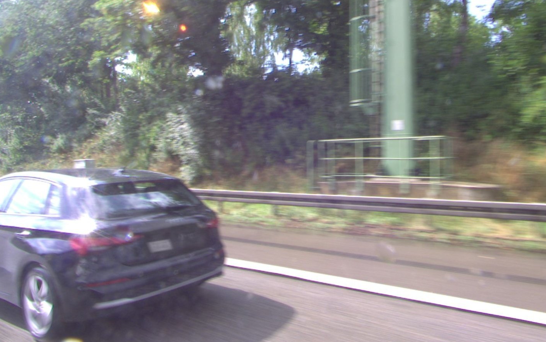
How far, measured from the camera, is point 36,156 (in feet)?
91.1

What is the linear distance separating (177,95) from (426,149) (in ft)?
51.4

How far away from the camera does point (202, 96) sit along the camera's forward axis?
1707 centimetres

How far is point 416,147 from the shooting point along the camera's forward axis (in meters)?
11.6

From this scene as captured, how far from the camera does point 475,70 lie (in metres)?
12.7

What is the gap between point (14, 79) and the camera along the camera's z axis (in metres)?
30.2

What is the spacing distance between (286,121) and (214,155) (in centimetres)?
328

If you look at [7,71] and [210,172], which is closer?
[210,172]

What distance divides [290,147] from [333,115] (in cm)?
220

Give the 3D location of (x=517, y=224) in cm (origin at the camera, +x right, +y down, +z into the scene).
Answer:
(535, 113, 787)

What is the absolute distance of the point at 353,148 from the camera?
13246 millimetres

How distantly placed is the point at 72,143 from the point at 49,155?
2413 mm

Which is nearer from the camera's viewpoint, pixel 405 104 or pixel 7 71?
pixel 405 104

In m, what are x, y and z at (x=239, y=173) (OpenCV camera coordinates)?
(-1.34, 0.10, 15.56)

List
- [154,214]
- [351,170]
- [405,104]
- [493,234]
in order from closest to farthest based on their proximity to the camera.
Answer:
[154,214]
[493,234]
[405,104]
[351,170]

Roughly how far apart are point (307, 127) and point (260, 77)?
3.74 metres

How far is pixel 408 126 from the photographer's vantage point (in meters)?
9.73

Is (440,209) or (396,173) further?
(396,173)

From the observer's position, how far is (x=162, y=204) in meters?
4.03

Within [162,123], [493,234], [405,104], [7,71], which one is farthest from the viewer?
[7,71]

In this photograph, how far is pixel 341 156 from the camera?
12.9 metres

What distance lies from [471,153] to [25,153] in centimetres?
2928

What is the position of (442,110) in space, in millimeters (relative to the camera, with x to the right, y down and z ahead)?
(5647, -1940, 12088)
